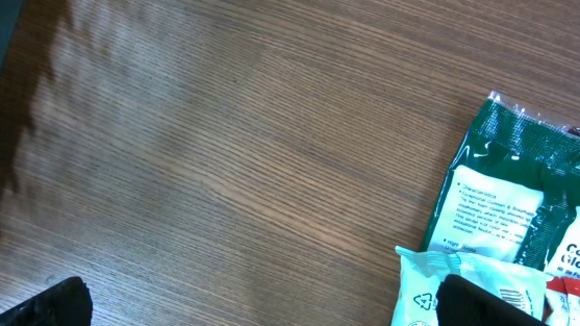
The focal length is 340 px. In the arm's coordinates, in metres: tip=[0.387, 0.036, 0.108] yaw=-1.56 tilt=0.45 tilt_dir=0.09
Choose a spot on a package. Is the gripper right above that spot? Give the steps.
Package: at (513, 281)
Spot straight below the gripper: (271, 229)
Gap right in the picture: about 0.134 m
Gap up in the picture: about -0.022 m
Picture right, in the arm's axes = (cos(yaw), sin(yaw)) = (cos(-1.56), sin(-1.56)) = (0.011, -1.000)
Picture up, in the arm's axes = (-sin(yaw), cos(yaw)) = (1.000, 0.011)
Move = gap right * picture right + gap up * picture up = 0.134 * (0.011, -1.000) + (-0.022) * (1.000, 0.011) = (-0.021, -0.134) m
New position = tip + move = (0.387, 0.036) + (-0.021, -0.134) = (0.366, -0.098) m
Distance to move = sqrt((-0.021)^2 + (-0.134)^2) = 0.136 m
Lined up (within 0.02 m)? 0.136 >= 0.02, so no
